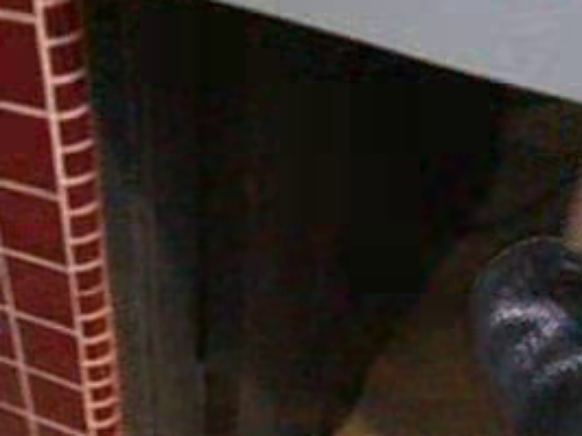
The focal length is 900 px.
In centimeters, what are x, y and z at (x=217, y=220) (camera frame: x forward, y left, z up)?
(60.4, 4.9, -0.1)

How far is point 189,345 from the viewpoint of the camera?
65.3 centimetres

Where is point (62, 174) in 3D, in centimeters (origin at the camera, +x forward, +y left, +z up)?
(44.0, 11.3, 2.2)

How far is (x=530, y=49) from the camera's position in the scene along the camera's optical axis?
0.917ft

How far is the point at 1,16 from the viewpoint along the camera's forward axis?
394mm

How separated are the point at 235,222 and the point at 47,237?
164mm

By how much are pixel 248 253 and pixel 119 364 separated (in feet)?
0.418

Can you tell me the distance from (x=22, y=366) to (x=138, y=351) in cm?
7.5

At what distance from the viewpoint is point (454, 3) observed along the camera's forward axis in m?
0.283

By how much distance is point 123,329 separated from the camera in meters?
0.542

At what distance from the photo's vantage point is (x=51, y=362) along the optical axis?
1.775ft

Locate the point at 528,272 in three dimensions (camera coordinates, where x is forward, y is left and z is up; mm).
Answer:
(101, -25, -6)

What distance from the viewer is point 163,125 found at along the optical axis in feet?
1.637

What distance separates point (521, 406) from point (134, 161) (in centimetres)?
40.5

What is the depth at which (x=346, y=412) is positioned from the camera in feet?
3.519

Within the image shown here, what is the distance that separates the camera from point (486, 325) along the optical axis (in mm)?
105

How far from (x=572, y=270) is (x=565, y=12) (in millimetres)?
191
